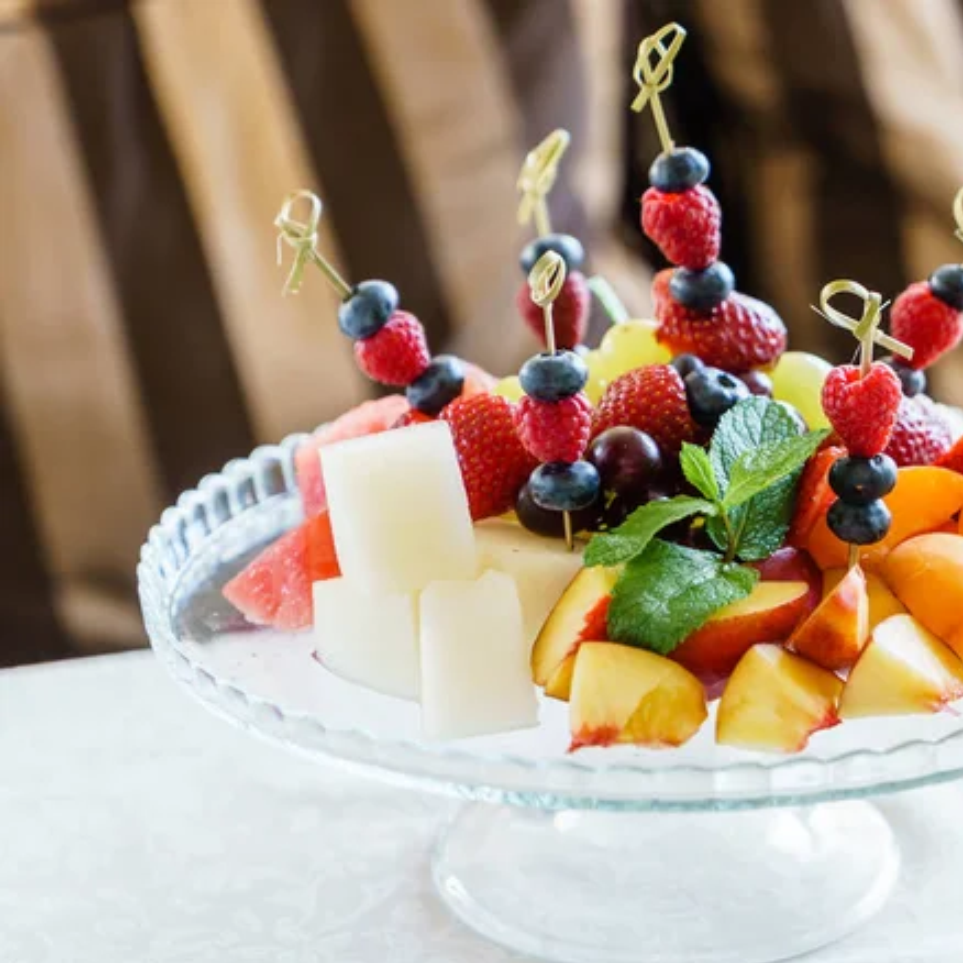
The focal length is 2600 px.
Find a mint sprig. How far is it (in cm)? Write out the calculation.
Position in the image: (731, 524)
Endpoints: (618, 640), (792, 416)
Span in pixels = sqrt((792 - 618)^2 + (640 - 416)^2) = 284 px
Actual span ≈ 7.6 cm
Depth = focal length * actual span / span in pixels = 2600 * 7.6 / 284 = 69.6 cm
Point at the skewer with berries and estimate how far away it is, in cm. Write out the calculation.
Position in the image: (698, 271)
Endpoints: (649, 38), (728, 407)
Span in pixels = sqrt((728 - 649)^2 + (407 - 38)^2) = 377 px
Actual span ≈ 11.0 cm
Depth = focal length * actual span / span in pixels = 2600 * 11.0 / 377 = 75.9 cm
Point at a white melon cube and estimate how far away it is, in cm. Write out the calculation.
Position in the image: (399, 508)
Endpoints: (377, 434), (425, 585)
Span in pixels = sqrt((425 - 377)^2 + (585 - 434)^2) = 158 px
Actual span ≈ 4.3 cm
Depth = focal length * actual span / span in pixels = 2600 * 4.3 / 158 = 70.8 cm
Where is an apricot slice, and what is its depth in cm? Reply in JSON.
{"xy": [906, 511], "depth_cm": 72.4}
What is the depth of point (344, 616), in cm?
70.8
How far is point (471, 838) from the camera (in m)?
0.77
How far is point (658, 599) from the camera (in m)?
0.68
